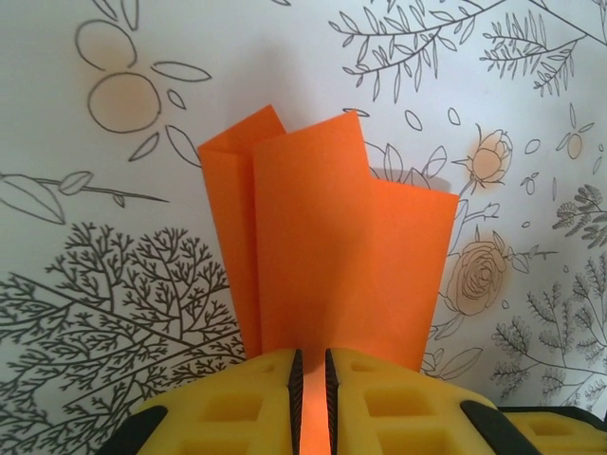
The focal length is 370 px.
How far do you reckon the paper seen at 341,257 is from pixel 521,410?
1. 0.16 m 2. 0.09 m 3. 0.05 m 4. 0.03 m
2
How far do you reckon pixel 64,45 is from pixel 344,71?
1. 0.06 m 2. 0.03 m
1
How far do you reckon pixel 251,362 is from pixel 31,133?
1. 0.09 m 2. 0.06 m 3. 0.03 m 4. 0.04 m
2
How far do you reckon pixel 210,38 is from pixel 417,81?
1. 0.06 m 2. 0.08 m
1
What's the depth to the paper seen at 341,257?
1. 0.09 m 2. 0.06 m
1
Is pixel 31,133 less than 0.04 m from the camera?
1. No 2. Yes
1
